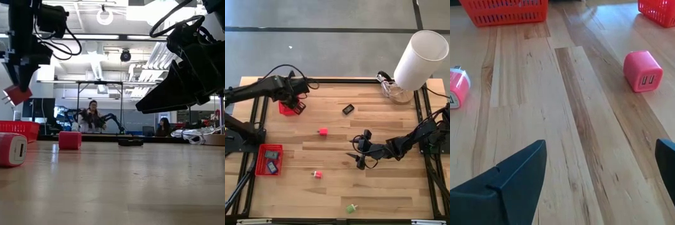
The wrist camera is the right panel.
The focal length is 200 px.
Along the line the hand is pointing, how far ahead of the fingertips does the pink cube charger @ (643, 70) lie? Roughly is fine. approximately 132 mm
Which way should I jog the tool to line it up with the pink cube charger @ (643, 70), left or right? right
